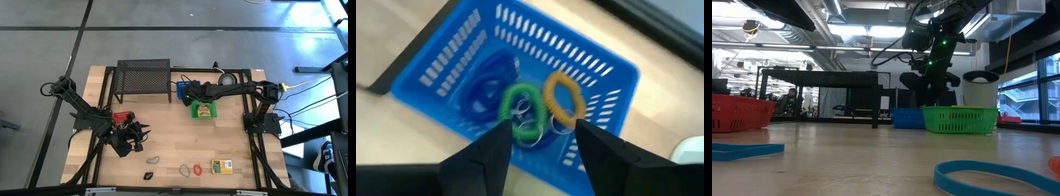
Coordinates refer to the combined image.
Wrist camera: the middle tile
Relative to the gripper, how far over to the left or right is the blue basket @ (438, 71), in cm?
left 8.3
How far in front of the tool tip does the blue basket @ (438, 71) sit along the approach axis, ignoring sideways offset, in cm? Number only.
4.2
